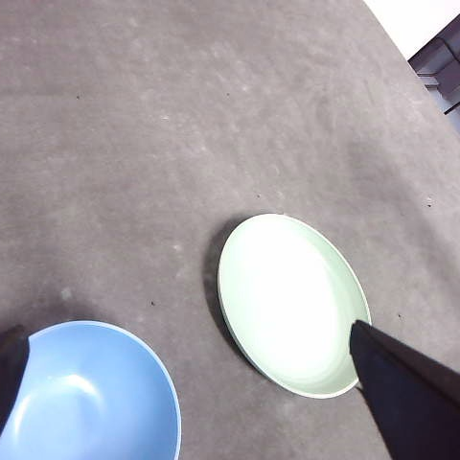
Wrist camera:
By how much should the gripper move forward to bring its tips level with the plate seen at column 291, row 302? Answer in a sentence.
The plate lies ahead of the gripper tips, along the gripper axis, by 32.1 centimeters.
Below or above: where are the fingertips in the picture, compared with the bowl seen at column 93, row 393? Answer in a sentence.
In the picture, the fingertips are above the bowl seen at column 93, row 393.
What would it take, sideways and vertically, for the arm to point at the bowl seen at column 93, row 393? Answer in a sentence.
The gripper is lined up with the bowl once it moves 7.8 centimeters left and 16.9 centimeters down.
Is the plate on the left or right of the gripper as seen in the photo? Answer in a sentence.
Relative to my fingers, the plate is on my right.
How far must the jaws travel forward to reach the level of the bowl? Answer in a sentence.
The along-axis distance from the fingertips to the bowl works out to 17.1 centimeters.
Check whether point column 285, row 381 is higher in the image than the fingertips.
No.
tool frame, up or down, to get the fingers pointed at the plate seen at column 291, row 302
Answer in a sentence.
For pointing at the plate seen at column 291, row 302, the required vertical shift in the gripper frame is down.
